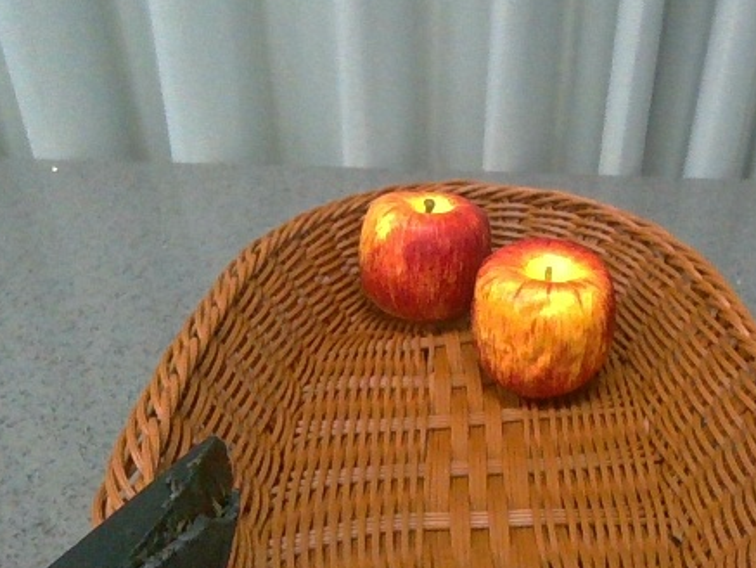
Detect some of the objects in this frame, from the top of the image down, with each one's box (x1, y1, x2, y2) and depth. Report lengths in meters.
red apple: [360, 190, 491, 322]; 0.342 m
red apple: [472, 239, 614, 398]; 0.298 m

